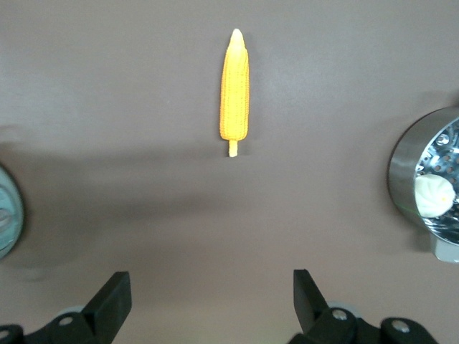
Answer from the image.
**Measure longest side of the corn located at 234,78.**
Around 21.1 cm.

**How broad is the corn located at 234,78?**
Around 4.7 cm.

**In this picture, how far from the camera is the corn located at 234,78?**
Around 45.1 cm.

